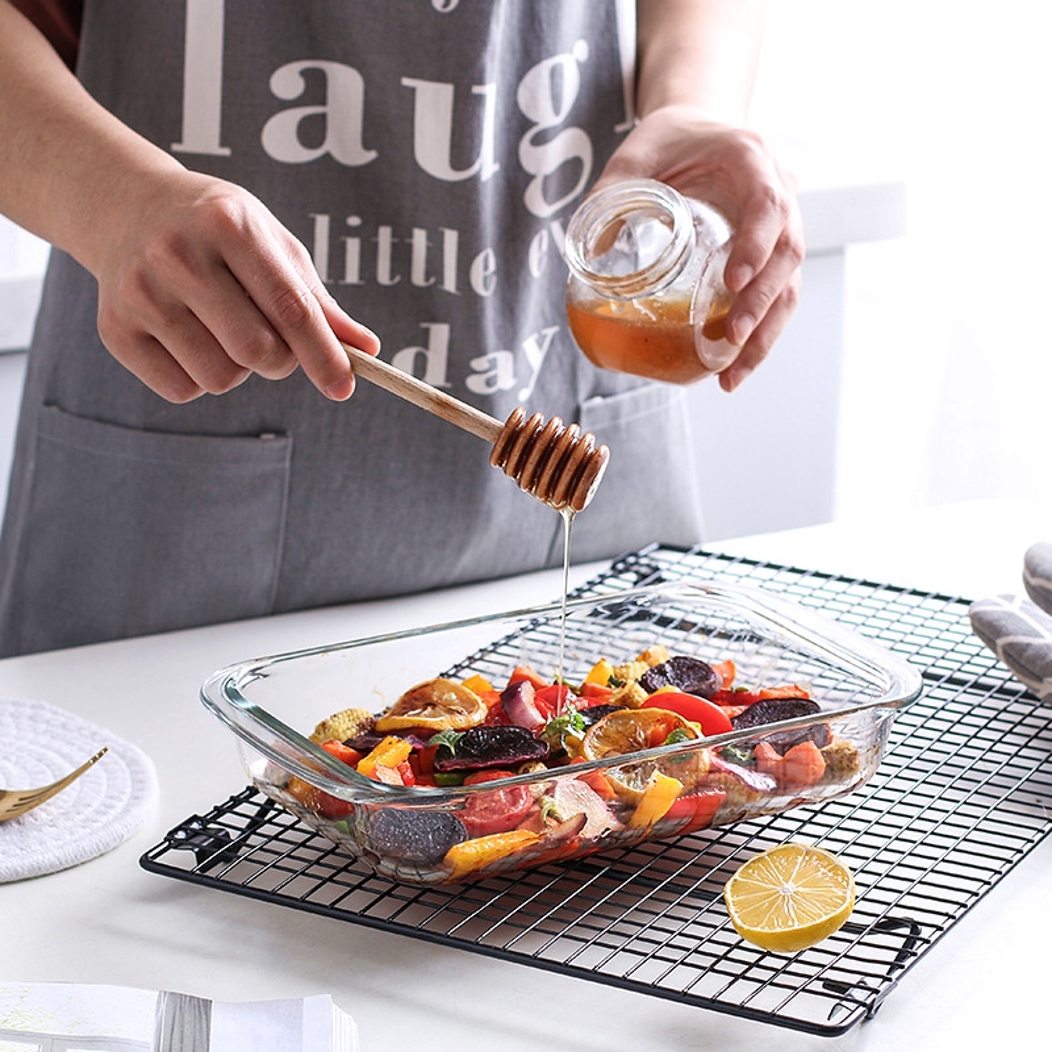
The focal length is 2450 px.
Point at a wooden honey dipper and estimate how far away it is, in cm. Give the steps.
Location: (510, 441)
Endpoints: (345, 349), (597, 483)
Apparent size = sqrt((597 - 345)**2 + (483 - 349)**2) = 285 px
Real size ~ 13.0 cm
Depth = focal length * real size / apparent size = 2450 * 13.0 / 285 = 111.8 cm
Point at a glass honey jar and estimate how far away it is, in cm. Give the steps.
Location: (650, 282)
Endpoints: (623, 182), (676, 382)
Apparent size = sqrt((676 - 623)**2 + (382 - 182)**2) = 207 px
Real size ~ 10.6 cm
Depth = focal length * real size / apparent size = 2450 * 10.6 / 207 = 125.5 cm
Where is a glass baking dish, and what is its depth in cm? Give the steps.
Location: (591, 776)
Endpoints: (243, 760), (917, 692)
Apparent size = sqrt((917 - 243)**2 + (760 - 692)**2) = 677 px
Real size ~ 30.6 cm
Depth = focal length * real size / apparent size = 2450 * 30.6 / 677 = 110.7 cm
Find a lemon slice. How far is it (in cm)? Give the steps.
Location: (789, 897)
Endpoints: (727, 911), (854, 883)
Apparent size = sqrt((854 - 727)**2 + (911 - 883)**2) = 130 px
Real size ~ 5.4 cm
Depth = focal length * real size / apparent size = 2450 * 5.4 / 130 = 101.8 cm
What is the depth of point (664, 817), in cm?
107.7
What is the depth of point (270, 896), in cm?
106.4
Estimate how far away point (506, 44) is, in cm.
143.9
